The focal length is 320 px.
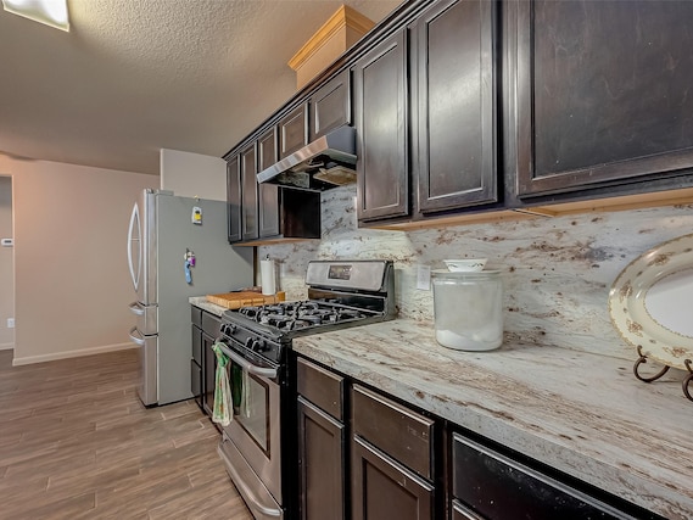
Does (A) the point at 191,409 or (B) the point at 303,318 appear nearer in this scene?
(B) the point at 303,318

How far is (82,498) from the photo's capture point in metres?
1.74

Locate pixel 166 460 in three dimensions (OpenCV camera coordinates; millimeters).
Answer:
(-1153, 1290, 2042)

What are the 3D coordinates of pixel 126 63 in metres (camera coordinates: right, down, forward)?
(-1.43, -1.28, 2.08)

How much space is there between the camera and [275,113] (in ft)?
7.20

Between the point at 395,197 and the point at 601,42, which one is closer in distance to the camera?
the point at 601,42

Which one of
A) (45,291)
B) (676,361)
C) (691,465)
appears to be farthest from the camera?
(45,291)

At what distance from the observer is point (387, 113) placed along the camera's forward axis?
1.38 metres

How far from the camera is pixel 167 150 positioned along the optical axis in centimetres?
369

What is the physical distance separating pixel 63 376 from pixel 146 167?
2800 mm

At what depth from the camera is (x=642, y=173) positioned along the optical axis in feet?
2.40

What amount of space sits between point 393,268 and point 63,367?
14.5 feet

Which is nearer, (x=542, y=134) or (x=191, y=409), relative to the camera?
(x=542, y=134)

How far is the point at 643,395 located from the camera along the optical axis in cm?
75

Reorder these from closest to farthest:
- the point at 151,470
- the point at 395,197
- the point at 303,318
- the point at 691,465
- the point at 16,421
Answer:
the point at 691,465, the point at 395,197, the point at 303,318, the point at 151,470, the point at 16,421

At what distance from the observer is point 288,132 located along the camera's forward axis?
210 cm

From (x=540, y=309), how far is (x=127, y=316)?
533 centimetres

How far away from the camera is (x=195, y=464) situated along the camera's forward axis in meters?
2.01

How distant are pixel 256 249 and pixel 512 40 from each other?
2.84 metres

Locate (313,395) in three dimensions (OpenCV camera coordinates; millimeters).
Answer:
(-125, 523, 1223)

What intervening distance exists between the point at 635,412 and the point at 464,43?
46.2 inches

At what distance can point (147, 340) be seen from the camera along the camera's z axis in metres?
2.75

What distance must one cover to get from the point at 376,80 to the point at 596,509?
1.56 m
